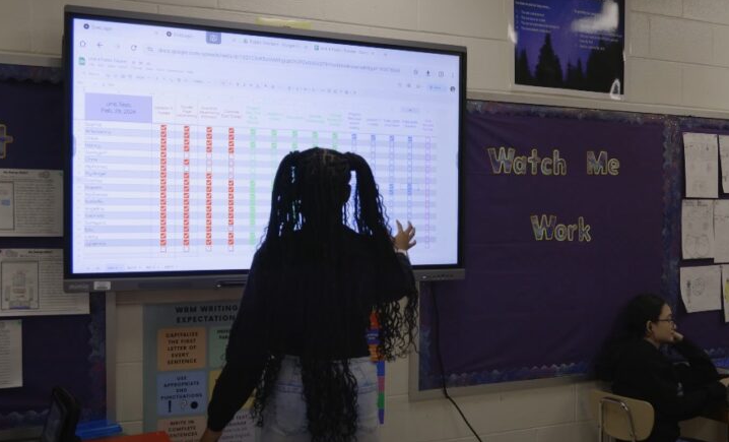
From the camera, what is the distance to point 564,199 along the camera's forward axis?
2.84 metres

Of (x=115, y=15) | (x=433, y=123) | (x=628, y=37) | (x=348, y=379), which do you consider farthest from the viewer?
(x=628, y=37)

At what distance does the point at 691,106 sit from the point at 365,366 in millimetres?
2277

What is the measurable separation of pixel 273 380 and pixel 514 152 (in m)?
1.50

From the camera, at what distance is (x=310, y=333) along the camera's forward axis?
1.63m

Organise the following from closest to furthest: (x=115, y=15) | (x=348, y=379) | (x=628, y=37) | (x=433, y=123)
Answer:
(x=348, y=379) → (x=115, y=15) → (x=433, y=123) → (x=628, y=37)

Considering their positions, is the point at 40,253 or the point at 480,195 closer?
the point at 40,253

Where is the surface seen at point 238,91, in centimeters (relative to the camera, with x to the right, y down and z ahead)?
(-41, -42, 220)

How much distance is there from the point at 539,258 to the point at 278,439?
153 centimetres

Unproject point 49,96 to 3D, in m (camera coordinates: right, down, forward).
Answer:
(-0.97, -0.38, 2.07)

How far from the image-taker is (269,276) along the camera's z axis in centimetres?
163

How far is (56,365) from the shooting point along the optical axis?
81.7 inches

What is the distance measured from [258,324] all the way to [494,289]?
1331mm

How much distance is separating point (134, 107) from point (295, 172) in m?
0.70

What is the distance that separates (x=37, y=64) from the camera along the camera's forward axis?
6.72 feet

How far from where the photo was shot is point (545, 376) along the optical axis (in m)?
2.82

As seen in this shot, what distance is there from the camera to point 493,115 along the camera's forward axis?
2.68 meters

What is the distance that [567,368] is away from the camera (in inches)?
113

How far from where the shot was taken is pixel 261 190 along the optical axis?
2253 mm

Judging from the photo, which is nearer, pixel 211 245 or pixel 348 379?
pixel 348 379

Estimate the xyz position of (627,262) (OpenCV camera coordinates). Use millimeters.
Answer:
(1165, 184, 2966)

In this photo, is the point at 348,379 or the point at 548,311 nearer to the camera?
the point at 348,379

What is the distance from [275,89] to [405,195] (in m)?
0.60
